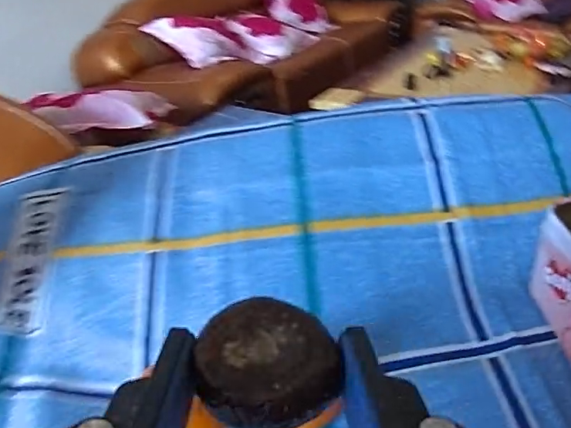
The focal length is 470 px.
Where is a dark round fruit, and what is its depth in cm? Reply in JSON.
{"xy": [268, 368], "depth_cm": 10.9}
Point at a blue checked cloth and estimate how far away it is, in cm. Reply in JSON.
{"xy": [393, 214], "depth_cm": 25.1}
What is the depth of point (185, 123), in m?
1.73
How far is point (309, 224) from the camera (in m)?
0.25
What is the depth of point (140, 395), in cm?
9.3
